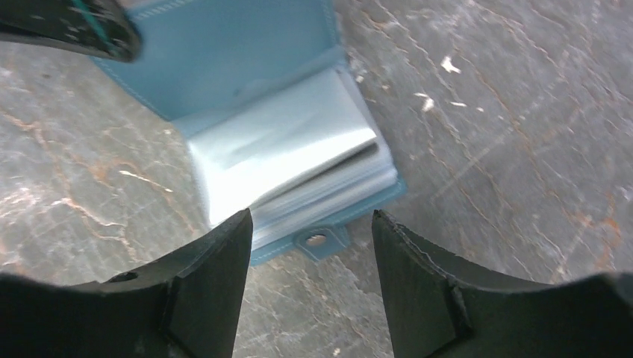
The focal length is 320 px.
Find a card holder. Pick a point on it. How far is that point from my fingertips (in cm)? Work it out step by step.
Where the fingertips would meet: at (311, 216), depth: about 15.0 cm
Card holder: at (238, 72), depth: about 16.1 cm
Ahead = object depth - fingertip depth = 16.1 - 15.0 = 1.1 cm
Right of the fingertips: about -3.7 cm
Down from the fingertips: about -7.0 cm
Distance = sqrt(ahead^2 + right^2 + down^2) = sqrt(1.1^2 + (-3.7)^2 + (-7.0)^2) = 8.0 cm
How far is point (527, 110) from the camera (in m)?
0.185
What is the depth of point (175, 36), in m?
0.137
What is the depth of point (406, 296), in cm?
9.4
